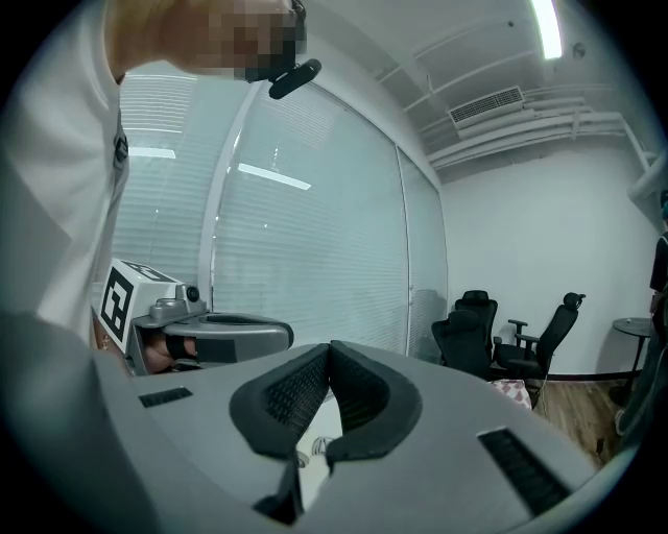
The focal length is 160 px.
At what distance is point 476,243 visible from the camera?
4.860 ft

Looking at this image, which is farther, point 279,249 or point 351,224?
point 351,224

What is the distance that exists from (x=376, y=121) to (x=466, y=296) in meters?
2.005

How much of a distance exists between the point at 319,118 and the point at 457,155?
66.05 inches

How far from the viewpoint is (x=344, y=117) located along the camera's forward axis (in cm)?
73.0

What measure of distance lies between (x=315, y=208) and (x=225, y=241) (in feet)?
1.105

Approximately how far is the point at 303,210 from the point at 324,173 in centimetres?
21.0

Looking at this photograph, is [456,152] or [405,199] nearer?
[405,199]

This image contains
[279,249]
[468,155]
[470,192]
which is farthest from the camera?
[470,192]

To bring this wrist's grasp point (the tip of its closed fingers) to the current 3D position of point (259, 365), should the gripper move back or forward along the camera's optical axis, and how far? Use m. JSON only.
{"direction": "back", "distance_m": 0.035}

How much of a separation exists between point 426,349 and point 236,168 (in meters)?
1.754

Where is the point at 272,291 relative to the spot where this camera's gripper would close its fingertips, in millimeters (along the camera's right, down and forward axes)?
(-187, 38, 361)

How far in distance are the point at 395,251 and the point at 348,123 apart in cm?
81.5

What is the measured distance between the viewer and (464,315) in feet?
3.268

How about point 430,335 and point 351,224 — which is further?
point 430,335

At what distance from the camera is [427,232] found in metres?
1.266

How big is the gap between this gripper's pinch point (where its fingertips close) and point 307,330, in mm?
470

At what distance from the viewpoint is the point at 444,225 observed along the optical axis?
1.689 metres

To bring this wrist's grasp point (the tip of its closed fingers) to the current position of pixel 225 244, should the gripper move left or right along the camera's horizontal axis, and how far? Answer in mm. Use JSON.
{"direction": "left", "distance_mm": 300}

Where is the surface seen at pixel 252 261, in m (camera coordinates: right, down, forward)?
(-0.246, -0.003, 0.434)

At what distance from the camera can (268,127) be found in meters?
0.466

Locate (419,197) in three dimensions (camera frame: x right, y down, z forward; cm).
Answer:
(72.6, -56.3, 122.2)

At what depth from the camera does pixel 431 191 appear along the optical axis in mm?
1504

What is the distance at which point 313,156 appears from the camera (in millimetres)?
588

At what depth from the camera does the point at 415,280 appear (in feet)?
3.447

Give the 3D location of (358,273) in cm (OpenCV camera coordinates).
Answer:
(10.4, 5.1, 70.1)

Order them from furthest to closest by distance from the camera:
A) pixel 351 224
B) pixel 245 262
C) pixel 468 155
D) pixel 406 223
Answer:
1. pixel 468 155
2. pixel 406 223
3. pixel 351 224
4. pixel 245 262
